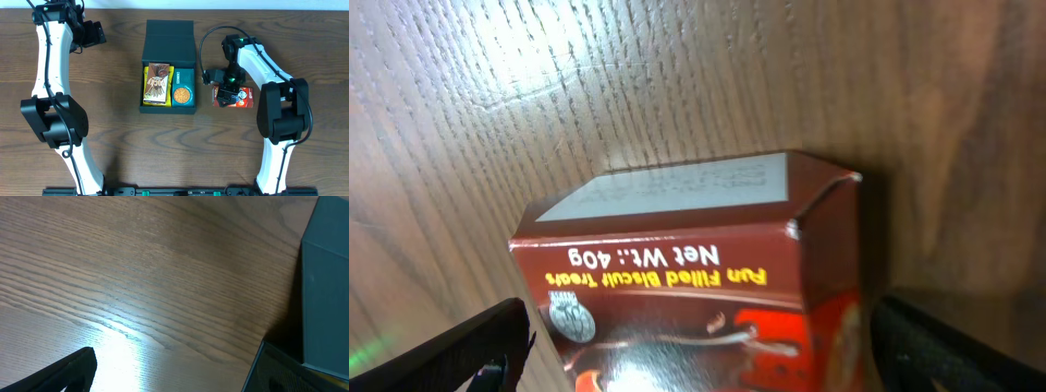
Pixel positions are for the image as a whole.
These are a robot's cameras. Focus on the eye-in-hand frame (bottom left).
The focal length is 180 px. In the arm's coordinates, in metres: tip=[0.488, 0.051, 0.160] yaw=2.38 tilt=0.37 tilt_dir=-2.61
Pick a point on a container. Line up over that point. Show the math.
Container: at (327, 277)
Going straight down, the gripper lands at: (163, 306)
Error right in the image: about 0.239 m
Error up in the image: about 0.045 m
Image right, in the arm's axes = (cos(yaw), sin(yaw)) = (cos(2.38), sin(2.38)) = (-0.724, 0.690)
Image up, in the arm's axes = (-sin(yaw), cos(yaw)) = (-0.690, -0.724)
Move = error right * image right + error up * image up = 0.239 * (-0.724, 0.690) + 0.045 * (-0.690, -0.724) = (-0.204, 0.132) m
Target = tip + move = (0.488, 0.051) + (-0.204, 0.132) = (0.284, 0.183) m
Length of the move = sqrt((-0.204)^2 + 0.132^2) = 0.243 m
Already lined up (within 0.02 m)? 0.243 >= 0.02, so no
